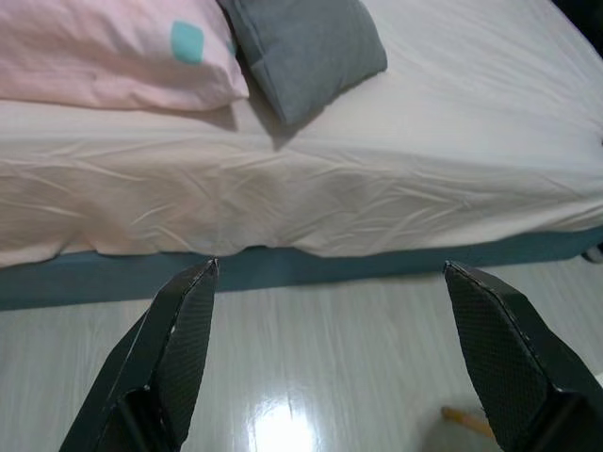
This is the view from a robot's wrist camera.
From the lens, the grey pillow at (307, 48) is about 47.0cm away.
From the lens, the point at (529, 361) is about 7.1cm away.
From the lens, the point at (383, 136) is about 58.0cm away.
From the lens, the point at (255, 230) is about 61.4cm away.
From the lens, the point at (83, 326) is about 76.2cm away.
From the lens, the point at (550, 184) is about 69.2cm away.
